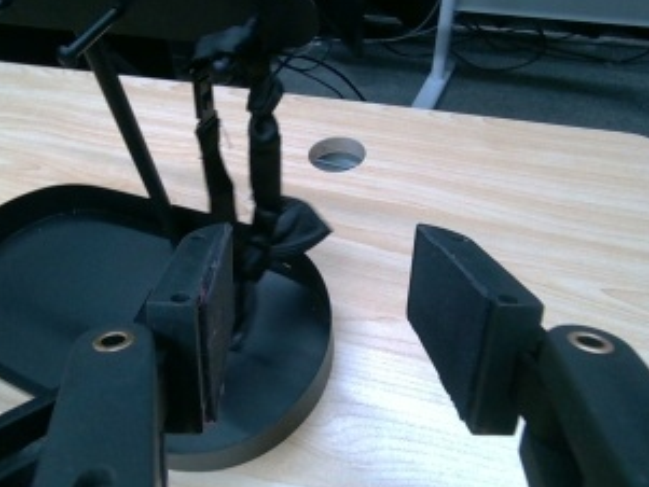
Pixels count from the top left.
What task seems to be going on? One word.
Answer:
Grasping
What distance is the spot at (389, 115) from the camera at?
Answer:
About 0.447 m
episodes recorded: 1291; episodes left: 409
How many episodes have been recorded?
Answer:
1291 episodes have been recorded.
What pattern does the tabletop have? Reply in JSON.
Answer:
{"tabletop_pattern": "wood grain"}
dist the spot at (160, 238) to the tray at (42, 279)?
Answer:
About 0.092 m
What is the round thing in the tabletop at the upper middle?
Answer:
It is a round hole in the tabletop, like a cable hole.
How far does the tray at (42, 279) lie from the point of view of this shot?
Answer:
About 0.333 m
